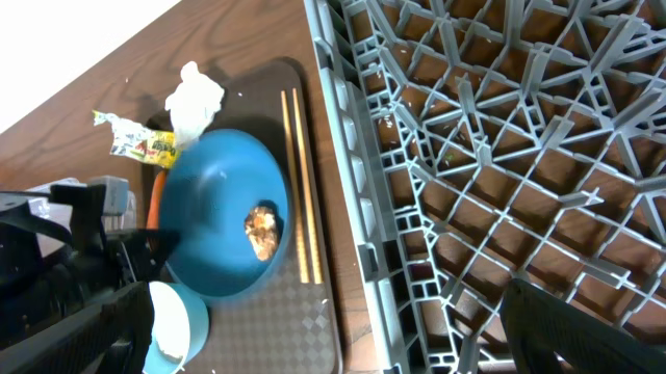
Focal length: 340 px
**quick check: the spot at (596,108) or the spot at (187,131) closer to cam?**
the spot at (596,108)

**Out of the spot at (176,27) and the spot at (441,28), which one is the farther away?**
the spot at (176,27)

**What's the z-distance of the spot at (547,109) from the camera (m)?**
0.30 m

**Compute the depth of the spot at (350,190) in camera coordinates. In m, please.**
0.28 m

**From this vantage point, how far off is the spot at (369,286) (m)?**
0.26 m

